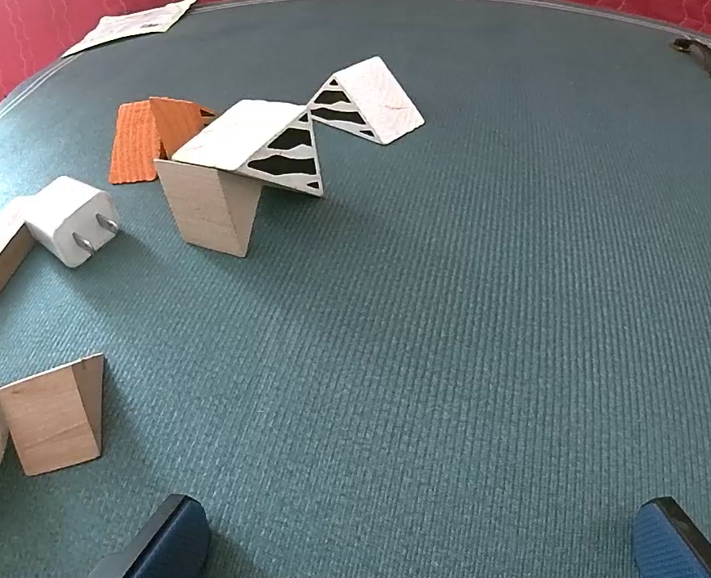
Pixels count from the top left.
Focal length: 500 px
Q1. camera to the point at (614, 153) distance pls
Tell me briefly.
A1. About 20.8 centimetres from the camera.

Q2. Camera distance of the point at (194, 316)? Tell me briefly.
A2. Around 15.5 centimetres.

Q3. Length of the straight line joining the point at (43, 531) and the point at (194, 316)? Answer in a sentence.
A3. The distance is about 8.1 centimetres.

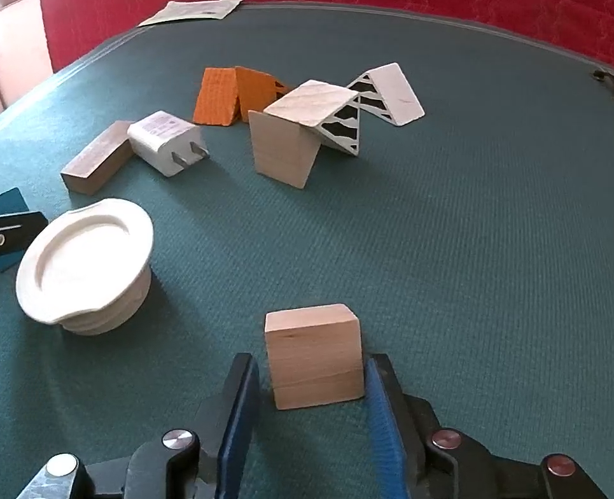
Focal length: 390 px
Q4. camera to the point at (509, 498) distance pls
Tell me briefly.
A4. About 5.9 centimetres from the camera.

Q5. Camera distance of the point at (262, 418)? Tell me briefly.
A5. Around 11.6 centimetres.

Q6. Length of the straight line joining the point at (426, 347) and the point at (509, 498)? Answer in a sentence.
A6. The distance is about 7.3 centimetres.

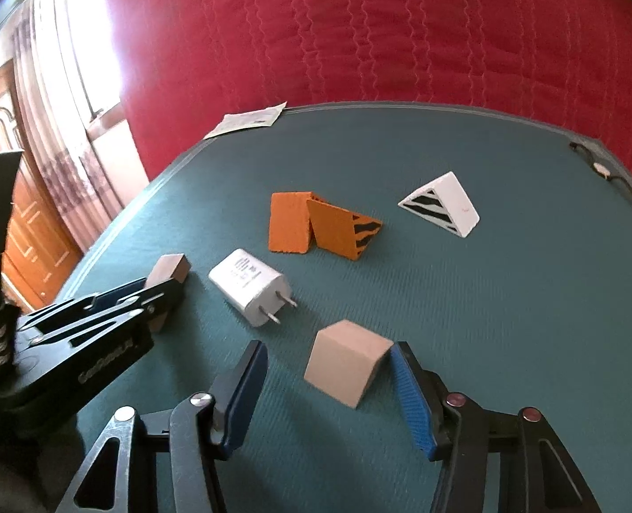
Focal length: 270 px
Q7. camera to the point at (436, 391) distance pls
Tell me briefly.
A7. About 7.5 centimetres from the camera.

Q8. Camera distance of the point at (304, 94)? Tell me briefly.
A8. Around 46.0 centimetres.

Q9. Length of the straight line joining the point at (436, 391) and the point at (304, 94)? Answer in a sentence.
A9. The distance is about 52.7 centimetres.

